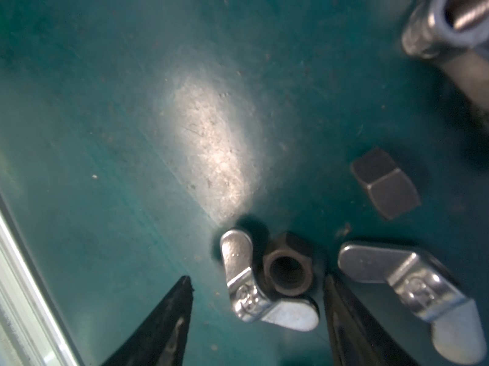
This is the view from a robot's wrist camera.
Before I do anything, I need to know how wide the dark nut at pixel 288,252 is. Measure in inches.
Approximately 0.8 inches.
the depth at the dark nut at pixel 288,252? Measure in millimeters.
Approximately 86 millimeters.
